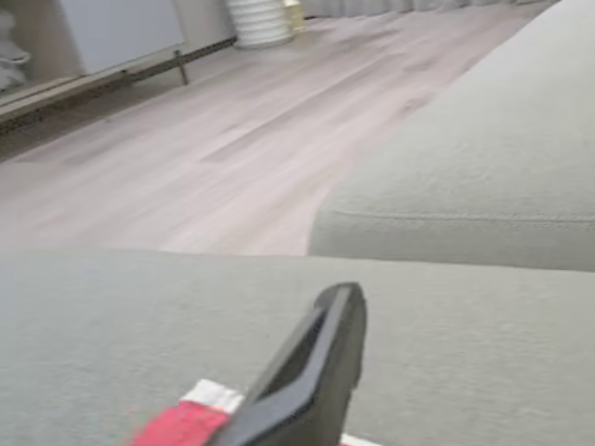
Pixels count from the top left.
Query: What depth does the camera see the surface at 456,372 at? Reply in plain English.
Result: That's 309 mm.
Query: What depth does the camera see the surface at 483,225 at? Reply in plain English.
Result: That's 564 mm.
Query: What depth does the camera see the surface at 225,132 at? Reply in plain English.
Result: That's 2296 mm.
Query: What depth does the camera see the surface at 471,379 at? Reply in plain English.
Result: That's 302 mm.
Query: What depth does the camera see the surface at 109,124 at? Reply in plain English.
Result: That's 2725 mm.
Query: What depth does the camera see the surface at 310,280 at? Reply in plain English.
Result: That's 452 mm.
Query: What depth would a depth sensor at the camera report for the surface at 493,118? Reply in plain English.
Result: Its depth is about 692 mm.
